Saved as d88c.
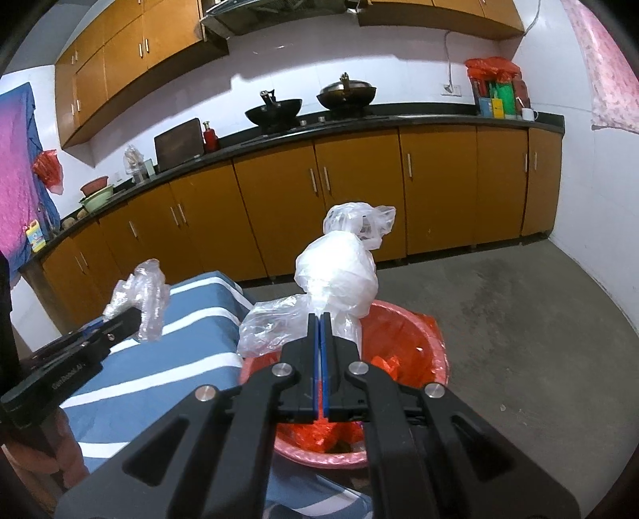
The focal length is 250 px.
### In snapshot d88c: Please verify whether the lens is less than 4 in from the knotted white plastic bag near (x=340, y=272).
No.

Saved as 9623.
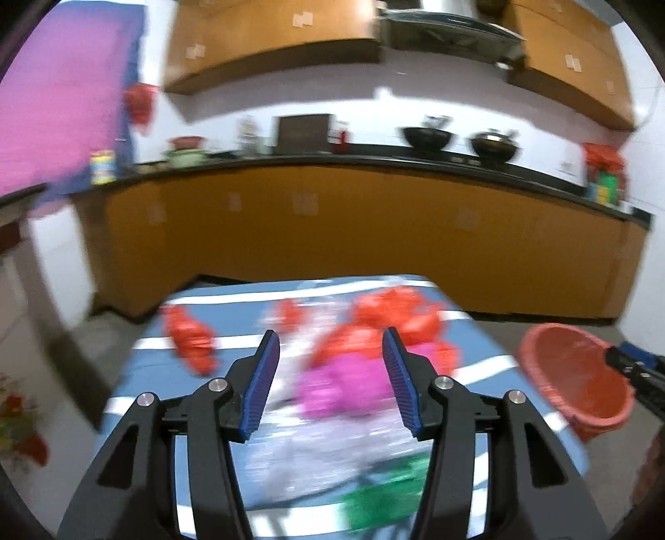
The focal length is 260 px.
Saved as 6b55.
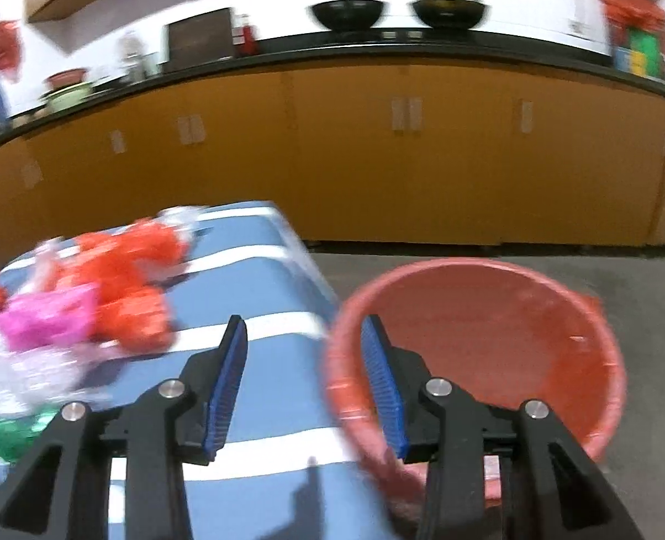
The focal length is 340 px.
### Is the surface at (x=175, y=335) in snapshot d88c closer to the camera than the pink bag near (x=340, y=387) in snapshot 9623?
No.

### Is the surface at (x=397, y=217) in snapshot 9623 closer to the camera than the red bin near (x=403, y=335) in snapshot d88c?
No.

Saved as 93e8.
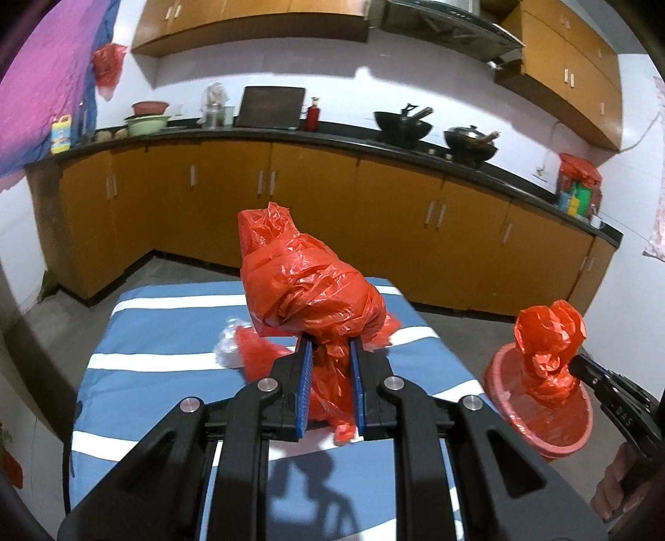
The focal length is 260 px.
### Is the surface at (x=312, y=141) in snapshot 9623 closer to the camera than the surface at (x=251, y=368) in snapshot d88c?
No.

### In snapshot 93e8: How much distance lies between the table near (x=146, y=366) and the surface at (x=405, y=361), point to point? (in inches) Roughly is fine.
15 in.

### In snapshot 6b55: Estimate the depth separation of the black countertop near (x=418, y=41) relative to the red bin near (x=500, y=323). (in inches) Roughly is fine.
19 in.

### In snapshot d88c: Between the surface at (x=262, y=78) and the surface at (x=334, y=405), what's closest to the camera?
The surface at (x=334, y=405).

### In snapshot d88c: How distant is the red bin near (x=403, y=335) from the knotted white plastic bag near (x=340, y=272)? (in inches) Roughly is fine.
11 in.

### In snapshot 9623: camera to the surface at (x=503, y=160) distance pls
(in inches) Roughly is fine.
42 in.

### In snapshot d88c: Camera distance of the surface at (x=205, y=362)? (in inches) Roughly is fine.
13 in.

